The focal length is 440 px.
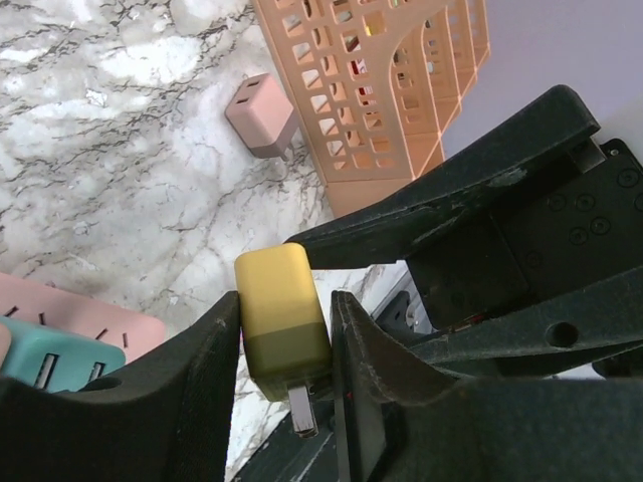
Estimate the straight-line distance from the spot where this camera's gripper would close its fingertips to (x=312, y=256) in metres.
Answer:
0.024

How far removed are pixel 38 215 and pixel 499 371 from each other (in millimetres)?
214

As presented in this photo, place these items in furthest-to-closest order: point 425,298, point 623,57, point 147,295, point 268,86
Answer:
point 623,57, point 268,86, point 147,295, point 425,298

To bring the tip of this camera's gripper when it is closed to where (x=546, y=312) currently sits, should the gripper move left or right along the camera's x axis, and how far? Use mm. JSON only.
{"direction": "right", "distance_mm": 84}

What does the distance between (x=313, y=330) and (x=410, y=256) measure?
92mm

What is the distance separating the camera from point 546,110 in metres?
0.158

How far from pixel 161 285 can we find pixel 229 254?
0.199 feet

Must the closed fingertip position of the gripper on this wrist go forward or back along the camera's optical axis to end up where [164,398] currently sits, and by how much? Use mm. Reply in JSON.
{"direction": "back", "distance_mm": 86}

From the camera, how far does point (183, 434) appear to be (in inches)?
2.74

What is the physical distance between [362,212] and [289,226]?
20.9cm

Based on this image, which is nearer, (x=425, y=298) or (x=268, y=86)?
(x=425, y=298)

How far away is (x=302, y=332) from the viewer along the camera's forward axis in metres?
0.133

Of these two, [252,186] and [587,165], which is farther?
[252,186]

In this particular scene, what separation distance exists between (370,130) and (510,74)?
362 mm

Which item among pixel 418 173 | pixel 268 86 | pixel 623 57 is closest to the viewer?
pixel 268 86

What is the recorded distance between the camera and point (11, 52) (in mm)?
190

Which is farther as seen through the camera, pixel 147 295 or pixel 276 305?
pixel 147 295

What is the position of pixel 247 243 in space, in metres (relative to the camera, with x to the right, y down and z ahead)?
(-0.056, 0.002, 0.325)

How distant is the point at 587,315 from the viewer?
0.448 ft

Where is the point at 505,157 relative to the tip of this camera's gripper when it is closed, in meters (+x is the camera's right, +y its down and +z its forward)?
(0.079, -0.051, 0.012)

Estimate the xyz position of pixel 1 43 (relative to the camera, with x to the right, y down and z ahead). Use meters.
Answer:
(-0.141, -0.087, 0.186)

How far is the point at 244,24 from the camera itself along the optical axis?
1.032 feet

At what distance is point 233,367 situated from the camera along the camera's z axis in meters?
0.119

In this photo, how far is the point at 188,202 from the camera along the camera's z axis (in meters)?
0.277

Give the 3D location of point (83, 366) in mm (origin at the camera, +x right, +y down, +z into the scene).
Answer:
(-83, 44, 148)

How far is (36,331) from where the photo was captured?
0.448ft

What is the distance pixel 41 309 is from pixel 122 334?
0.136 ft
